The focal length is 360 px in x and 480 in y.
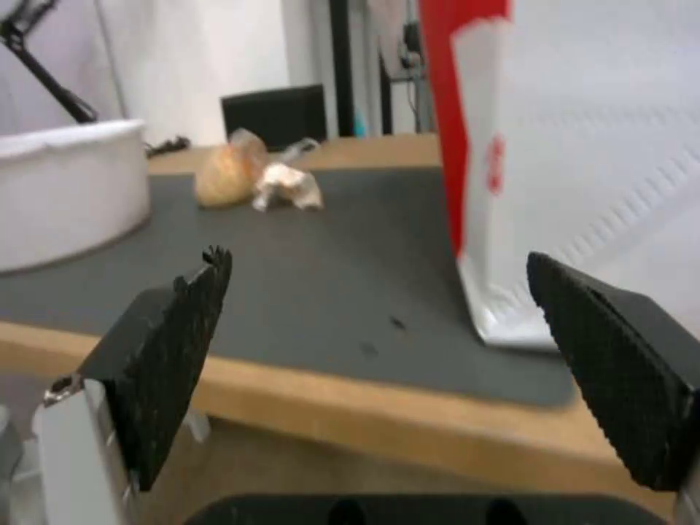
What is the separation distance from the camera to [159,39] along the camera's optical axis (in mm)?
928

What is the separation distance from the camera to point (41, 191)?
13.73 inches

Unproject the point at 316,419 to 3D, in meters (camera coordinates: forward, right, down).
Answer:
(0.212, -0.020, 0.070)

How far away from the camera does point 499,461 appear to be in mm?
180

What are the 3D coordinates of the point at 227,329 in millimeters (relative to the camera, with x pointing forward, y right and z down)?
(262, -90, 36)

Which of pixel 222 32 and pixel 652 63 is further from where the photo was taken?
pixel 222 32

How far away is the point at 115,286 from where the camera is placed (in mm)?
324

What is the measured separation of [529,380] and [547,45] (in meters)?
0.13

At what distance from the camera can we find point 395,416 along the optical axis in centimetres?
19.5

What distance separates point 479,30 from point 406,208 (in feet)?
0.77

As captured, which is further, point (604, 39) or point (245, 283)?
point (245, 283)

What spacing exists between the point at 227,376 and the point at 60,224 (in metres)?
0.27

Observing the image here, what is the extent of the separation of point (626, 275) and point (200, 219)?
0.42 metres

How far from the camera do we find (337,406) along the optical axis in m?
0.20

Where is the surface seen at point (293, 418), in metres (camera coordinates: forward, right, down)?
(0.218, -0.035, 0.071)

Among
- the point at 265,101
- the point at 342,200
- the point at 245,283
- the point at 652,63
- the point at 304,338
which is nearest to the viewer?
the point at 652,63

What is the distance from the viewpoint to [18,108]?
93.1cm

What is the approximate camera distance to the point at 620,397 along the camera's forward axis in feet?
0.27

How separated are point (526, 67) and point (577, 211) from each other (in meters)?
0.06

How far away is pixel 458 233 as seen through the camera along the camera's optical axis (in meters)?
0.23

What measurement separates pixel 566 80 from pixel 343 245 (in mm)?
221

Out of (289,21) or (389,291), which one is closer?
(389,291)

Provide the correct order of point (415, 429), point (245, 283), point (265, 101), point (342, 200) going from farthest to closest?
point (265, 101) → point (342, 200) → point (245, 283) → point (415, 429)
